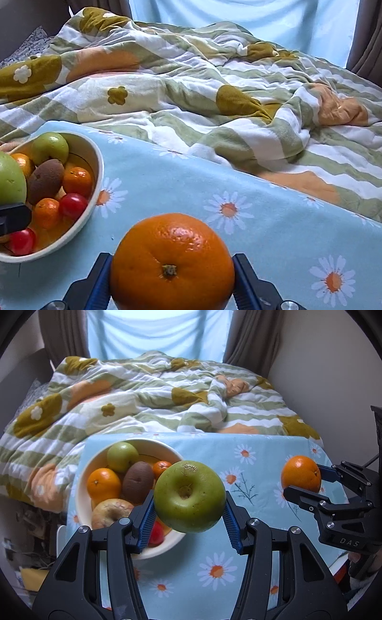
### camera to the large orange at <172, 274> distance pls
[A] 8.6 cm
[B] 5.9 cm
A

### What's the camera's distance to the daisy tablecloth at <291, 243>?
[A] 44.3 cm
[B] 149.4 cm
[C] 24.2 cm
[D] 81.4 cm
C

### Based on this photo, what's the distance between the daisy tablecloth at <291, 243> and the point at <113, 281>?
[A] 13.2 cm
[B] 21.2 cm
B

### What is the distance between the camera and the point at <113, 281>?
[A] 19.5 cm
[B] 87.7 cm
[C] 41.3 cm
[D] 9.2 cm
D

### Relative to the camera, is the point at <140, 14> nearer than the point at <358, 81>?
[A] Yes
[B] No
B

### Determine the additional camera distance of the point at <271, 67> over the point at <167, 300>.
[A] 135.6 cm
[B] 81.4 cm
B

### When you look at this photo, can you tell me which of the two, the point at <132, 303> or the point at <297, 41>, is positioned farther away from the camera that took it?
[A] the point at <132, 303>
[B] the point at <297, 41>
B

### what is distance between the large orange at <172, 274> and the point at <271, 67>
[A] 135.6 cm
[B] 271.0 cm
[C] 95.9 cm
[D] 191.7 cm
C

